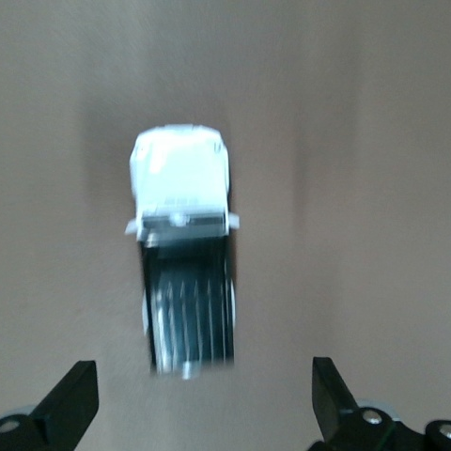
1. how far from the jeep toy at [182, 255] are the gripper tips right now
Measure in cm.
5.4
